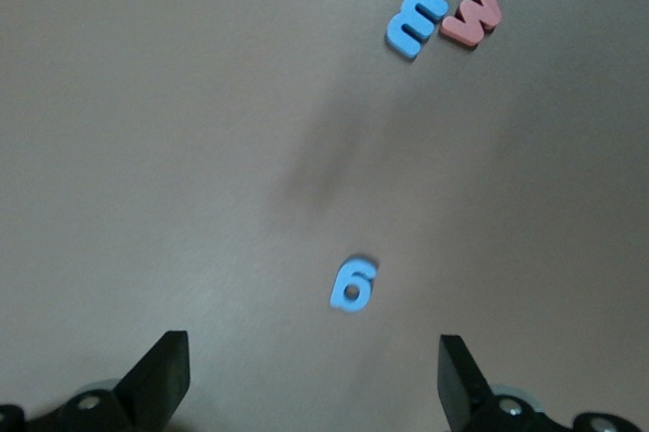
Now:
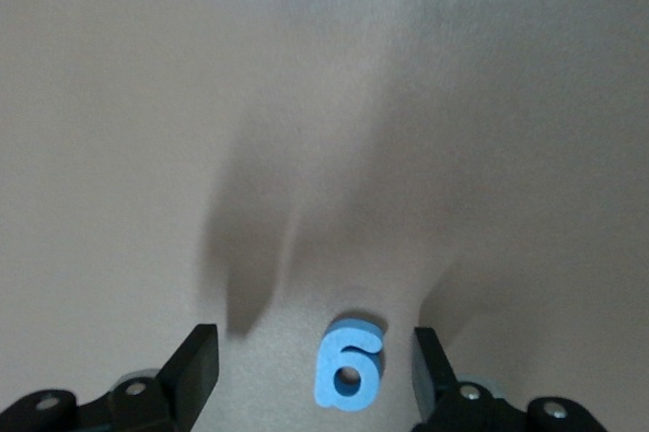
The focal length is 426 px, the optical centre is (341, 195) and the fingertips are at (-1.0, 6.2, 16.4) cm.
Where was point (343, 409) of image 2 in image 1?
[346, 310]
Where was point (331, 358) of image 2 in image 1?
[345, 278]
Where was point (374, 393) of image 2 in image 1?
[366, 301]
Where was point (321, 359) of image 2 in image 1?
[338, 278]
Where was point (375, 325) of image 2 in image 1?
[373, 264]
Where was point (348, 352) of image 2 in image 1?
[355, 276]
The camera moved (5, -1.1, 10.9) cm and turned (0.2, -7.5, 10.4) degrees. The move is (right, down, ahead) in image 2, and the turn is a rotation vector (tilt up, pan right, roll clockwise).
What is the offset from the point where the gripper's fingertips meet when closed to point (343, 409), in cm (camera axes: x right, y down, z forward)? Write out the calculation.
Match in image 1: (346, 310)
Lens distortion: small
Without the rotation = (346, 310) rotated by (-0.2, 7.5, -10.4) degrees = (423, 305)
Shift in y = 305 − 409 = -104 px
Pixels from centre = 305 − 195 = 110 px
Depth = (focal length × move down − pixels from centre × move ahead) ÷ shift = (426 × (-1.1) − 110 × 10.9) ÷ (-104) = (-468.6 − 1199) ÷ (-104) = -1667.6 ÷ (-104) = 16.0 cm
Right of the camera = (x − centre x) × depth ÷ focal length = (343 − 341) × 16.0 ÷ 426 = 0.1 cm
Down from the camera = (y − centre y) × depth ÷ focal length = (409 − 195) × 16.0 ÷ 426 = 8.0 cm
From the fingertips = (right, down, depth) − fingertips = (0.1, 8.0, 16.0) − (-1.0, 6.2, 16.4) = (1.1, 1.8, -0.4) cm
Would the fingertips close on that exact spot? no
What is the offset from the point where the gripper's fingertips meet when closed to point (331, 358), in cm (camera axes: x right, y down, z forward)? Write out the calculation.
Match in image 1: (345, 278)
Lens distortion: small
Without the rotation = (345, 278) rotated by (-0.2, 7.5, -10.4) degrees = (416, 273)
Shift in x = 416 − 331 = 85 px
Pixels from centre = 416 − 341 = 75 px
Depth = (focal length × move right − pixels from centre × move ahead) ÷ shift = (426 × 5 − 75 × 10.9) ÷ 85 = (2130 − 817.5) ÷ 85 = 1312.5 ÷ 85 = 15.4 cm
Right of the camera = (x − centre x) × depth ÷ focal length = (331 − 341) × 15.4 ÷ 426 = -0.4 cm
Down from the camera = (y − centre y) × depth ÷ focal length = (358 − 195) × 15.4 ÷ 426 = 5.9 cm
From the fingertips = (right, down, depth) − fingertips = (-0.4, 5.9, 15.4) − (-1.0, 6.2, 16.4) = (0.6, -0.3, -1.0) cm
Would the fingertips close on that exact spot? yes
